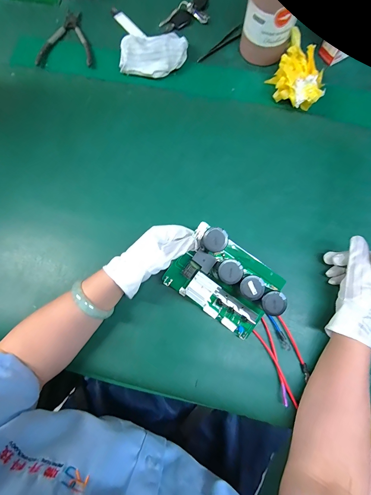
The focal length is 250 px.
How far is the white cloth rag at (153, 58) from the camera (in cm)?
48.1
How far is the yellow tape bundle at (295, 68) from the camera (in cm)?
45.3
